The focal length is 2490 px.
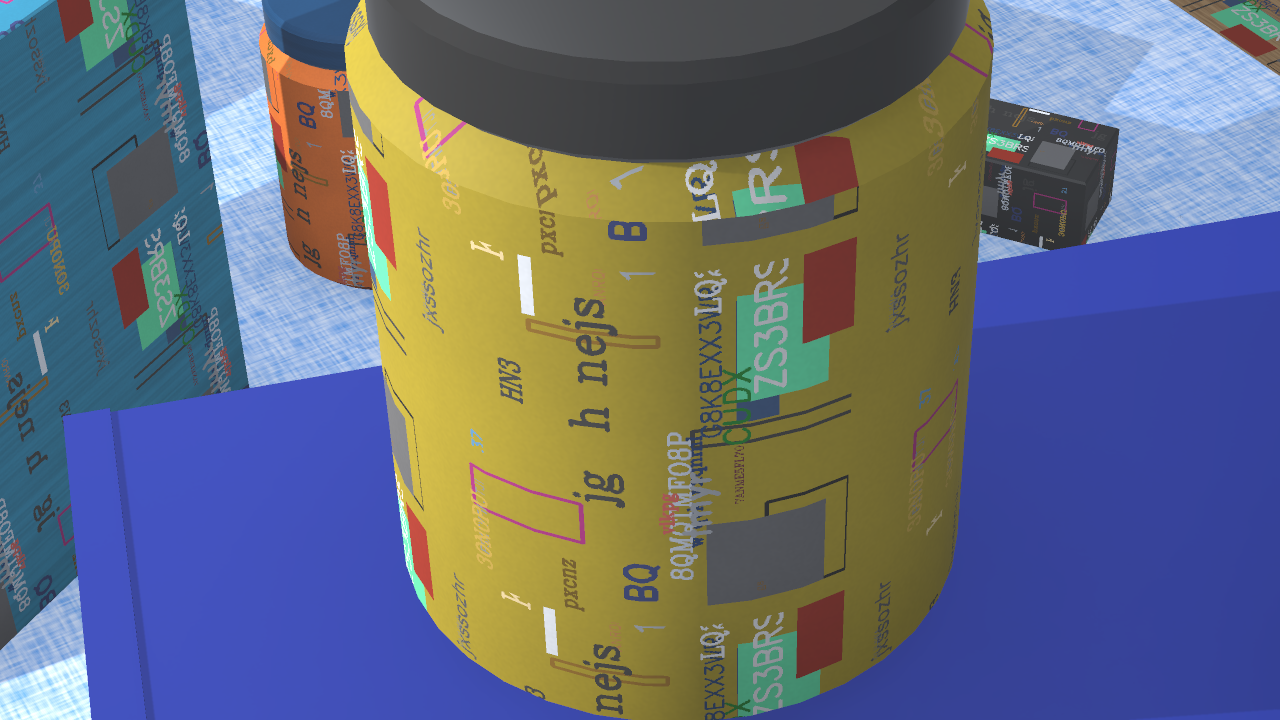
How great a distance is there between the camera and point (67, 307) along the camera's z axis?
2.613ft

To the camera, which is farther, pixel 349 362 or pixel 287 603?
pixel 349 362

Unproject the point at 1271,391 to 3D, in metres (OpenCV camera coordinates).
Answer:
(0.109, 0.005, 0.431)

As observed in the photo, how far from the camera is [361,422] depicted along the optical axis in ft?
1.41

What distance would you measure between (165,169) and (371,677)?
464 millimetres

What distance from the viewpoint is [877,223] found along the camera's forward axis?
1.051 ft

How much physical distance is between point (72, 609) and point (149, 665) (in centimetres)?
46.3

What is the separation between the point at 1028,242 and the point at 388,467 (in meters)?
0.59

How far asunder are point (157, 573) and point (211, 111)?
684mm

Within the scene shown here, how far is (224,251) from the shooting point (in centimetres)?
86.5

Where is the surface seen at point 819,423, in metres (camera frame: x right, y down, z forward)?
(0.024, 0.009, 0.336)

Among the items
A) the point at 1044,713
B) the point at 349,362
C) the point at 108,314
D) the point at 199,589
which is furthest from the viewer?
the point at 349,362

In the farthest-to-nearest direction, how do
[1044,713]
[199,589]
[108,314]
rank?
[108,314], [199,589], [1044,713]

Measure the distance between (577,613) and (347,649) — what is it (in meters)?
0.05

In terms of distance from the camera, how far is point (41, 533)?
2.694ft

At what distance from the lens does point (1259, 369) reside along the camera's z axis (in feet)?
1.43

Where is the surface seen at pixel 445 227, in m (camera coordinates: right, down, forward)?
(-0.025, -0.017, 0.324)

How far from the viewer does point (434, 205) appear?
323 mm

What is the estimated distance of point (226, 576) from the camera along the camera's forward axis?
0.40 metres

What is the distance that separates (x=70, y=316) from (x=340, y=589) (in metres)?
0.42

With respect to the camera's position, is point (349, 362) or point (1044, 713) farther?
point (349, 362)

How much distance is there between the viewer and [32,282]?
2.549 feet

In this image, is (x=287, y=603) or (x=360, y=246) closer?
(x=287, y=603)
